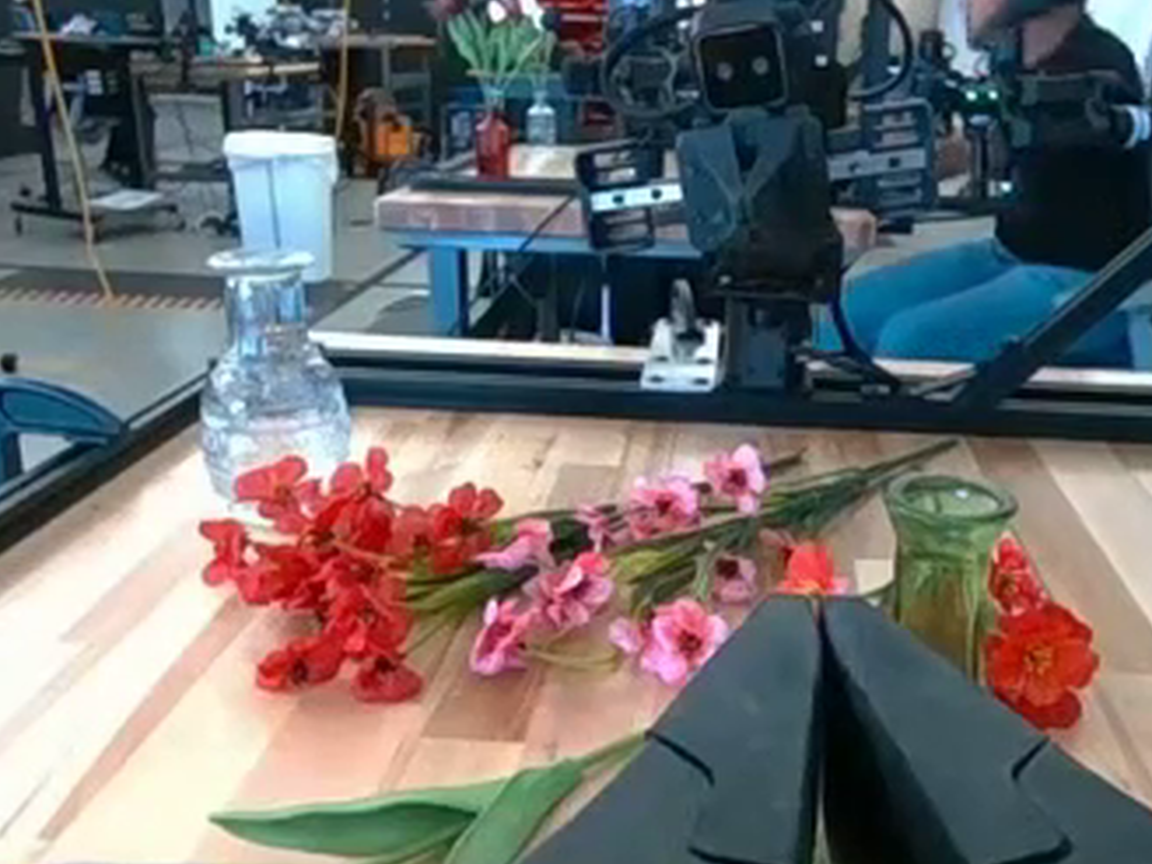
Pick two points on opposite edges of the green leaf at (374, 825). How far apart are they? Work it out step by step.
Physical size ≈ 6.9 cm
Opposite edges: (249, 841), (482, 813)
Apparent size = √((482 - 249)² + (841 - 813)²) = 235 px
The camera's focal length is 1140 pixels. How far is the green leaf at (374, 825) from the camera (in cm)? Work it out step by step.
Depth = focal length × physical size / apparent size = 1140 × 6.9 / 235 = 33.5 cm
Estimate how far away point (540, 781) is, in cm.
38.4
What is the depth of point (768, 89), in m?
0.58
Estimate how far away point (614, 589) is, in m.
0.50
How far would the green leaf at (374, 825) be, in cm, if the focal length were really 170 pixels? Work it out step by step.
Depth = focal length × physical size / apparent size = 170 × 6.9 / 235 = 5.0 cm
